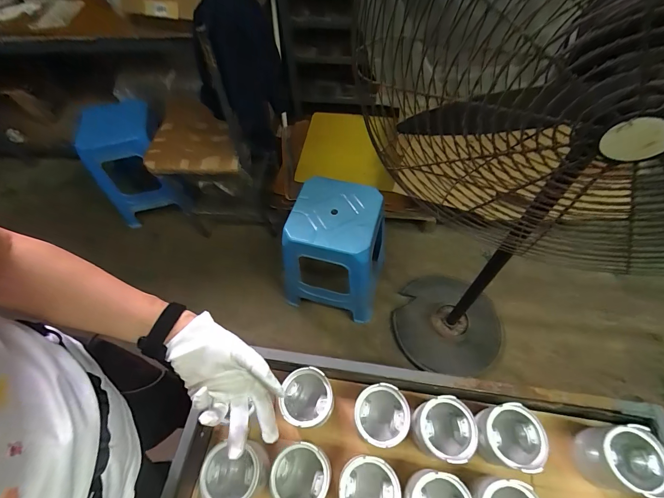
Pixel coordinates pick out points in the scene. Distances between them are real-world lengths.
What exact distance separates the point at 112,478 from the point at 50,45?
4.741 ft

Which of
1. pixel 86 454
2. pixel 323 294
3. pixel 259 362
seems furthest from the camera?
pixel 323 294

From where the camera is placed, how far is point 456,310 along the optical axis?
3.671 ft

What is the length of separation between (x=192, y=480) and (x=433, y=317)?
93.3 cm

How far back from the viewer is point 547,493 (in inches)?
19.24

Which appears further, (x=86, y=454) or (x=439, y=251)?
(x=439, y=251)

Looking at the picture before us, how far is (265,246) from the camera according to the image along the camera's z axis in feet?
4.77

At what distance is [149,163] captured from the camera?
3.578 ft

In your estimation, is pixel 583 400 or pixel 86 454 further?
pixel 583 400

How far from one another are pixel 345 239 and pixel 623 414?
0.70m

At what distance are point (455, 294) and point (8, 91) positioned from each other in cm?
220.3

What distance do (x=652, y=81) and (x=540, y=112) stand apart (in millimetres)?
91

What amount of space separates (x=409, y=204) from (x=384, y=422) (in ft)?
3.34

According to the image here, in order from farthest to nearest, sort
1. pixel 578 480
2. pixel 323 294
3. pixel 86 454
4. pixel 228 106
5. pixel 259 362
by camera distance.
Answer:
pixel 323 294, pixel 228 106, pixel 578 480, pixel 259 362, pixel 86 454

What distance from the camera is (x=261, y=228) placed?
150.4cm

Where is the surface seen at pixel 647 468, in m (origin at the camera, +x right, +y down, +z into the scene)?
(0.456, 0.317, 0.453)

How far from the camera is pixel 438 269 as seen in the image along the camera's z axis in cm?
143.3

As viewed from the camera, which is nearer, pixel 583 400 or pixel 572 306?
pixel 583 400

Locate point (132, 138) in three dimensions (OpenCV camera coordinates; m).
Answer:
(-0.779, -0.431, 1.247)

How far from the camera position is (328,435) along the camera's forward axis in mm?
543

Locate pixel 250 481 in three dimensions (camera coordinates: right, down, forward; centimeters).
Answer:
(-11.6, 33.2, 45.4)

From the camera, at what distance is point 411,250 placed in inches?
58.07

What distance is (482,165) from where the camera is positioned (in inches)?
23.40
